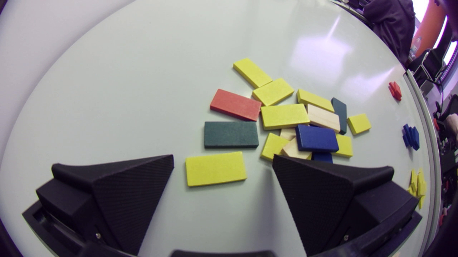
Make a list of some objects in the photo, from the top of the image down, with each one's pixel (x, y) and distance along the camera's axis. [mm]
yellow block: [248, 70], 163 mm
yellow block: [273, 92], 149 mm
yellow block: [304, 97], 144 mm
dark green block: [340, 107], 147 mm
red block: [243, 108], 138 mm
yellow block: [279, 116], 131 mm
yellow block: [318, 116], 132 mm
dark green block: [243, 134], 125 mm
yellow block: [288, 134], 128 mm
dark blue block: [308, 138], 114 mm
yellow block: [344, 142], 125 mm
yellow block: [274, 144], 121 mm
yellow block: [291, 149], 113 mm
dark blue block: [325, 157], 116 mm
yellow block: [208, 170], 109 mm

